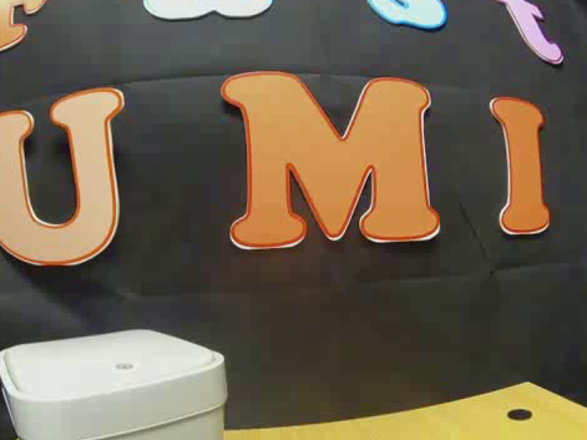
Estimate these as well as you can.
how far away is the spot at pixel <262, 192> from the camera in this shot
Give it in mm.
about 456 millimetres
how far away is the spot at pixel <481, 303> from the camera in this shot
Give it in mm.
about 539 millimetres
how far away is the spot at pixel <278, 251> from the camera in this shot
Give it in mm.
about 465 millimetres
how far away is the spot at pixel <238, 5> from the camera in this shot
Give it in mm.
about 458 millimetres
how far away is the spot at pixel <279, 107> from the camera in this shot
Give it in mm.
about 459 millimetres
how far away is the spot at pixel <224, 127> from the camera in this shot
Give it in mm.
about 449 millimetres
